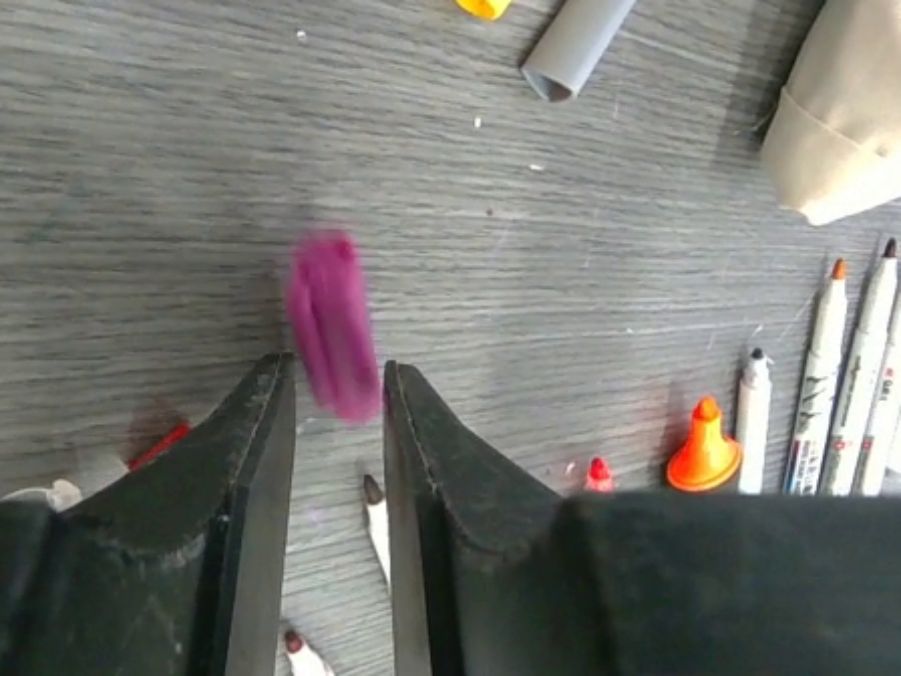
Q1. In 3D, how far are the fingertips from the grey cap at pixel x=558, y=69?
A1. 76 millimetres

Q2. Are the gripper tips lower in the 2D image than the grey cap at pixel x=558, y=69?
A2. yes

